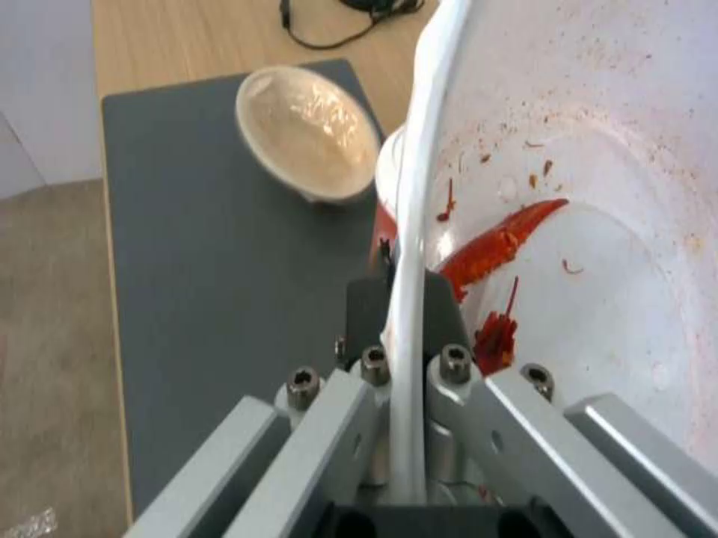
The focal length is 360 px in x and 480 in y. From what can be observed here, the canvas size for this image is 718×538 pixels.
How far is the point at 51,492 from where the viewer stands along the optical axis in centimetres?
92.8

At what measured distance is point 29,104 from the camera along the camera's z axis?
112.8cm

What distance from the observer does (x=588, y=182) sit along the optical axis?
6.49 inches

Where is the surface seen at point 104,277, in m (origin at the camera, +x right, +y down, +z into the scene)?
(-0.849, 0.026, 1.198)

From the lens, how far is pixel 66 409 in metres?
1.013

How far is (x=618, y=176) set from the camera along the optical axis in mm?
164

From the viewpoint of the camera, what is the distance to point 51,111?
1166 millimetres

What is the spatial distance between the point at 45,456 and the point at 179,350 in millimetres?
907

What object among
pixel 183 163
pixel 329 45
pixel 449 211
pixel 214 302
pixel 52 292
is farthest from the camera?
pixel 52 292

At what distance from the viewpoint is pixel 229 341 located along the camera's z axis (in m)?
0.407

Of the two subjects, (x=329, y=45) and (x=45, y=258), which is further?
(x=45, y=258)

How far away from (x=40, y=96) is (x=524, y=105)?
148.4cm

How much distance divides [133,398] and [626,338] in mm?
414

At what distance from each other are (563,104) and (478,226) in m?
0.054

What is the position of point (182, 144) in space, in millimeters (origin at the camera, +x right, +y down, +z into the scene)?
(-256, -133, 521)

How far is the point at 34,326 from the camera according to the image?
109.5 centimetres

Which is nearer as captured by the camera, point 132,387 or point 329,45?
point 132,387

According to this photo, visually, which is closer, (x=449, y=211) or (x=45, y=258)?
(x=449, y=211)

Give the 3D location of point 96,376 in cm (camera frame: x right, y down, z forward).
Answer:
(-77.6, 24.1, 106.0)

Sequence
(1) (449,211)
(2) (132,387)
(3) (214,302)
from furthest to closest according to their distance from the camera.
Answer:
1. (3) (214,302)
2. (2) (132,387)
3. (1) (449,211)

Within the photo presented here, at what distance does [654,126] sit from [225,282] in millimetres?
409

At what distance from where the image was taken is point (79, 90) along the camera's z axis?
1154 mm

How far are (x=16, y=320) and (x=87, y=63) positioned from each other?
0.628 meters
